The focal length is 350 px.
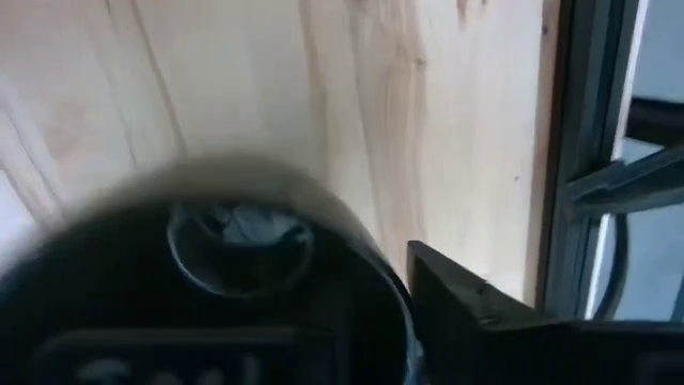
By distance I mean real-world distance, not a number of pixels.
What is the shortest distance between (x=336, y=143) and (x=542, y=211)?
0.128 meters

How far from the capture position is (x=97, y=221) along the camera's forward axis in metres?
0.154

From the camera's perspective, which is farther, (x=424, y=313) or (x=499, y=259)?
(x=499, y=259)

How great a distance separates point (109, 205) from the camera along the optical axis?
0.502 ft

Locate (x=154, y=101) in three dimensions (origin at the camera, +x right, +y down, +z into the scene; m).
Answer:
(-0.078, -0.039, 0.141)

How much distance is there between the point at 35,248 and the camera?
0.155m

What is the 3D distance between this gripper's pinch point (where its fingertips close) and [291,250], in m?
0.069

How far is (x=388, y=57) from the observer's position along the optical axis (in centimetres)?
15.2

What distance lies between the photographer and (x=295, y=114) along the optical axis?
0.503 feet

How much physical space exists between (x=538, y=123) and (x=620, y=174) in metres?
0.044

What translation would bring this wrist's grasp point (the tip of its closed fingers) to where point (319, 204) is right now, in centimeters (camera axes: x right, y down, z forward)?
(-2.2, -1.4, 5.9)

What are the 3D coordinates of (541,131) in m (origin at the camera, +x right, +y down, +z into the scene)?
(0.102, -0.033, 0.178)

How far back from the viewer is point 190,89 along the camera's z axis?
142mm

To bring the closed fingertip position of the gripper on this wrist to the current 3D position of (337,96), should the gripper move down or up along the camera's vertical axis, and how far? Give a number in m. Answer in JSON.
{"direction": "up", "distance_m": 0.062}

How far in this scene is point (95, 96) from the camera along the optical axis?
0.137 metres

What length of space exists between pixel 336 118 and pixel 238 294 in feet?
0.305

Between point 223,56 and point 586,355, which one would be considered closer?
point 586,355

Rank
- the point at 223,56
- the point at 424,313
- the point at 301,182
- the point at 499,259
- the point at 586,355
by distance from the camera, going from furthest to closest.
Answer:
the point at 499,259 > the point at 301,182 > the point at 223,56 > the point at 424,313 > the point at 586,355

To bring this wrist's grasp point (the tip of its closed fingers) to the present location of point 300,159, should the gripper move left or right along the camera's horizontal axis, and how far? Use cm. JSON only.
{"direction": "left", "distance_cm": 3.0}

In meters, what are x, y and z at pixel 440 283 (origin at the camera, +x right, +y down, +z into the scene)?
(0.021, 0.019, 0.076)

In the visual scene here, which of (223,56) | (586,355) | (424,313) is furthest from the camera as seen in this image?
(223,56)

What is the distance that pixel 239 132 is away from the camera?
15.2cm

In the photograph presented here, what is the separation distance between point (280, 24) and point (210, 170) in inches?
2.72

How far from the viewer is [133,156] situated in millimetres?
148

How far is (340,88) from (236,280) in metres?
0.100

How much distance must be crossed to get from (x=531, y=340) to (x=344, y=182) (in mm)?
128
